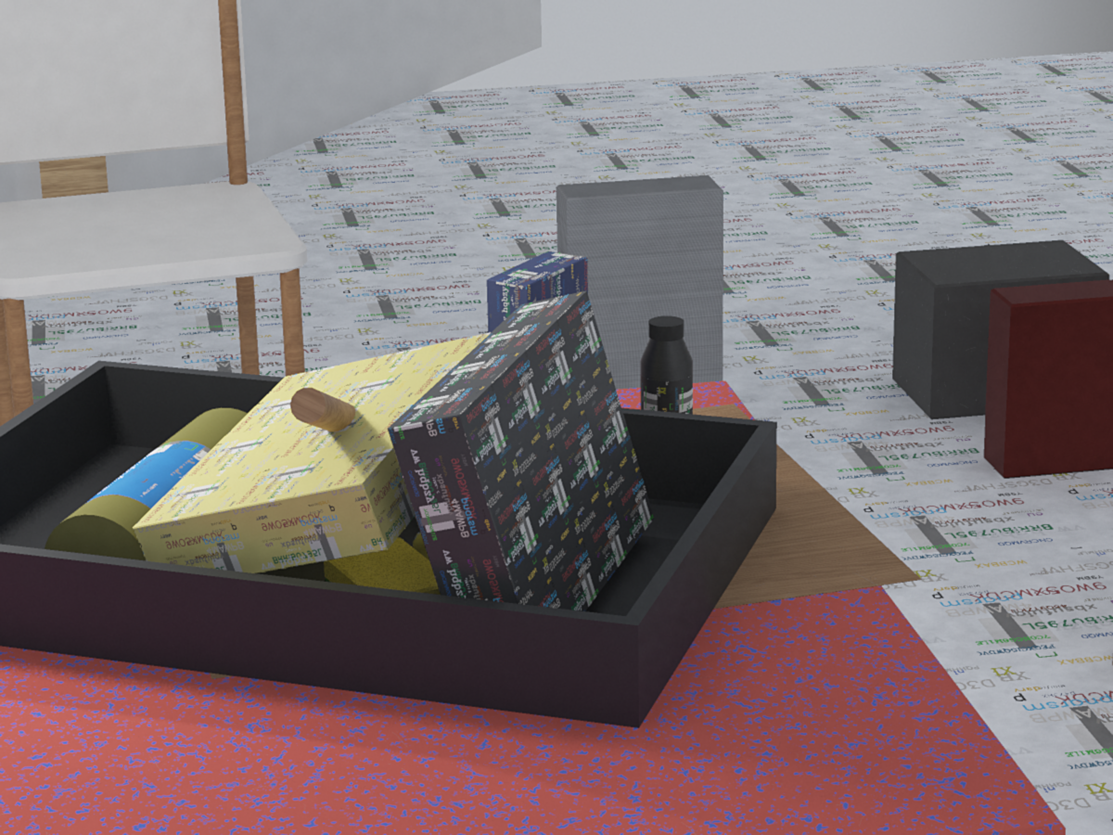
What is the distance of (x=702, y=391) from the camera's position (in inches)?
91.55

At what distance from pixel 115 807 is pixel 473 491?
1.028ft

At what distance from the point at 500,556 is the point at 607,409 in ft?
0.839

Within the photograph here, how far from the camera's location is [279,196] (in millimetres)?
5578

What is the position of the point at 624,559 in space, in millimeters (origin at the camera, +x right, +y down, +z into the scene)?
(52, 109, 1956)

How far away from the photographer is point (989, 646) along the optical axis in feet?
11.037

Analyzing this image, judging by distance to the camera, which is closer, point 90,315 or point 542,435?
point 542,435

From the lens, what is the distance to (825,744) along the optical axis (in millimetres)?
1671

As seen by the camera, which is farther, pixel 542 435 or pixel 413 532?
pixel 413 532

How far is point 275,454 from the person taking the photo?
73.55 inches

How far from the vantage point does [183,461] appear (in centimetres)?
193.1

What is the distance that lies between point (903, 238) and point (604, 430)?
10.937ft

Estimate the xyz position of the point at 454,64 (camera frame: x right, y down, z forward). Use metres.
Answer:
(-0.263, -0.914, 6.604)

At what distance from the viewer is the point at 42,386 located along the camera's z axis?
4.417m

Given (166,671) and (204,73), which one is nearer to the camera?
(166,671)

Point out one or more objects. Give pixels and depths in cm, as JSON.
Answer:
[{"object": "box", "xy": [300, 474], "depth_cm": 180.3}]

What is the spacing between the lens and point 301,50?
596.4cm

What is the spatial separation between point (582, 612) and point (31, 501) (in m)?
0.600
